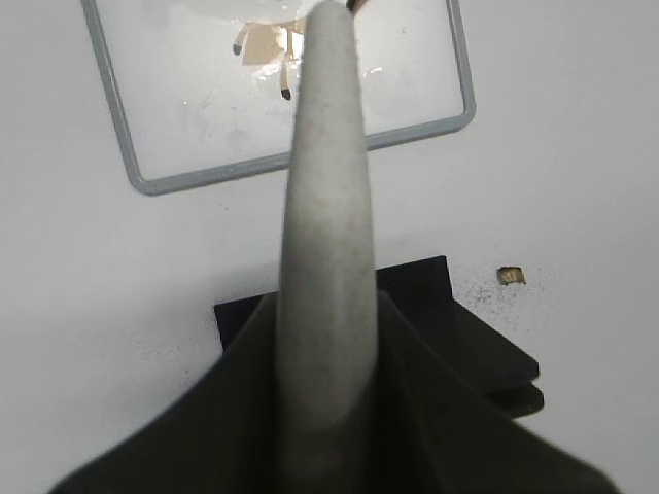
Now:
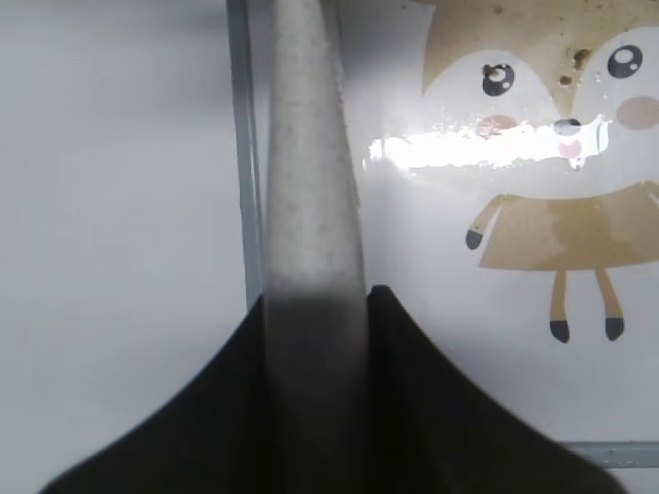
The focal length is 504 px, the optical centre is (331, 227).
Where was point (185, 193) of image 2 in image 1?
[49, 37]
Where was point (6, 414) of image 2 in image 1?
out of view
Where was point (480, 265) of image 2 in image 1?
[242, 64]
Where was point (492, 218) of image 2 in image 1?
[246, 38]
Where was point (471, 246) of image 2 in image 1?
[236, 53]
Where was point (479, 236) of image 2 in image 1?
[239, 47]
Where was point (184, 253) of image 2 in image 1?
[56, 78]
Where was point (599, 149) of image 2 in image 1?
out of view
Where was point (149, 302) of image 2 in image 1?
[36, 114]
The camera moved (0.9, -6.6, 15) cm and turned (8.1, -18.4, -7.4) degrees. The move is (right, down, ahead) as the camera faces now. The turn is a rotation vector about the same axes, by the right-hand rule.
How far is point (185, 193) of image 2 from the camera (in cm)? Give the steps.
Match in image 1: (49, 37)
Lens distortion: small
Corrected for the turn = (49, 37) rotated by (-8.1, 18.4, 7.4) degrees = (259, 110)
Parallax in y = 110 − 193 = -83 px
Pixels from centre = 110 − 227 = -117 px
Depth = (focal length × move down − pixels from centre × move ahead) / parallax = (504 × (-6.6) − (-117) × 15) / (-83) = (-3326.4 − (-1755)) / (-83) = -1571.4 / (-83) = 18.9 cm
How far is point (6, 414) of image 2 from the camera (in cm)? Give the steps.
Match in image 1: out of view, so can't triangulate
Depth by eye ≈ 21.6 cm
